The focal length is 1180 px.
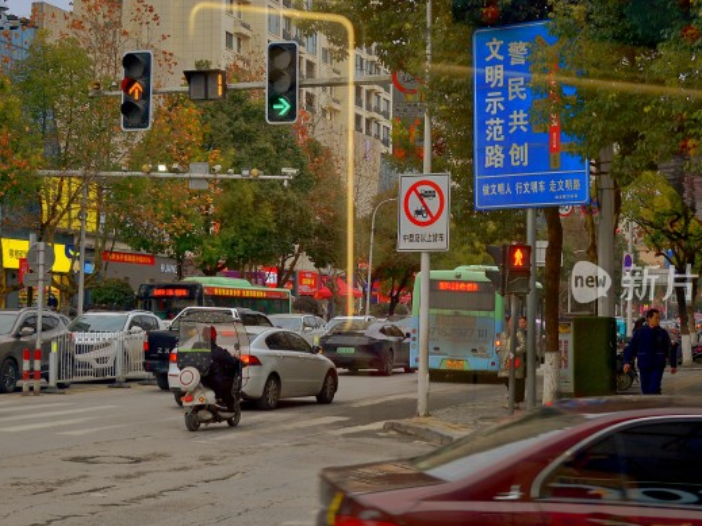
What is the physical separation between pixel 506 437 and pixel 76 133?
33.4 meters

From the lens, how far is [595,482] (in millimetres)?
5232

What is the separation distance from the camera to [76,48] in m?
37.3

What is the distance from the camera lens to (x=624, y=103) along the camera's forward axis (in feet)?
54.1

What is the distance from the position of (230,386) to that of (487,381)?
1736 cm

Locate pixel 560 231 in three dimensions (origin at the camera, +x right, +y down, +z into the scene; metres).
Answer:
(4.26, -0.63, 24.08)

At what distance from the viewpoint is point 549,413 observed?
19.2 ft

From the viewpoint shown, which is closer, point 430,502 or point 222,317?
point 430,502

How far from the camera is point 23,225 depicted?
41920mm

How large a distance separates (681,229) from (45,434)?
129ft

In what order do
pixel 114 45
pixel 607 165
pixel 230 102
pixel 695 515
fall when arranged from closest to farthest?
pixel 695 515
pixel 607 165
pixel 114 45
pixel 230 102

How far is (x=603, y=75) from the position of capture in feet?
54.7

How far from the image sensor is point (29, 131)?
36024mm

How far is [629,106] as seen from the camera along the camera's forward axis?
53.9 feet

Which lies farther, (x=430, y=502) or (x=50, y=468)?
(x=50, y=468)

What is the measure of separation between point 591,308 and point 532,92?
27839 millimetres

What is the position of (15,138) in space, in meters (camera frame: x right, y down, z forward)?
(-9.25, -3.43, 32.43)

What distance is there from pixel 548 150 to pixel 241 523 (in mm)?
11362

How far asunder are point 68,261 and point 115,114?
66.6 ft

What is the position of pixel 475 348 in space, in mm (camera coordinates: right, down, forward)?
(3470, 2378, 32939)

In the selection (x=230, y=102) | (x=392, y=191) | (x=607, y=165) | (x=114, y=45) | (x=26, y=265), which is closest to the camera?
(x=607, y=165)

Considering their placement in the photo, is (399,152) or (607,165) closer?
(607,165)

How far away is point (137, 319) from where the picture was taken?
96.6 feet
